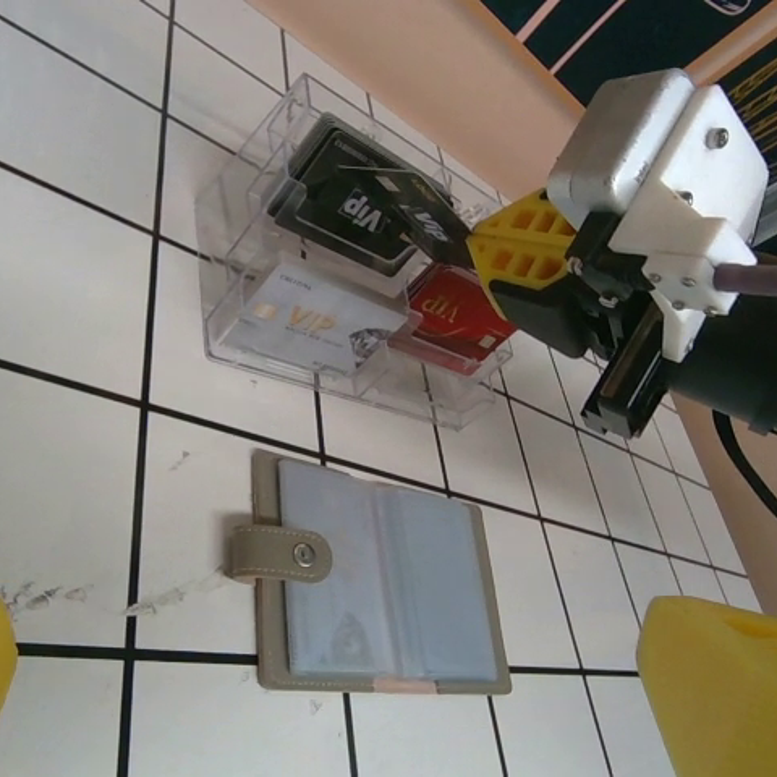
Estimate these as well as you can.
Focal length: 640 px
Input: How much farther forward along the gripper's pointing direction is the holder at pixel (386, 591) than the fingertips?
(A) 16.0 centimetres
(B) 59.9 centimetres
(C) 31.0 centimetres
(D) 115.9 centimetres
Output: A
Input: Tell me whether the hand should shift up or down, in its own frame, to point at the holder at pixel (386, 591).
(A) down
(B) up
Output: A
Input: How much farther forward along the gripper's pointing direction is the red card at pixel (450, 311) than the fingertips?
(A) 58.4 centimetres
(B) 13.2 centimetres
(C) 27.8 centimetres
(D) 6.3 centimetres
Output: C
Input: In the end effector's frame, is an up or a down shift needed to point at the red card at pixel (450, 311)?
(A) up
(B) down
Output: B
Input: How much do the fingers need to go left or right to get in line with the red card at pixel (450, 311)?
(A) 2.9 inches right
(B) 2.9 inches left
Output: A
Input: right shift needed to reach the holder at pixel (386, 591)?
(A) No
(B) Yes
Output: B
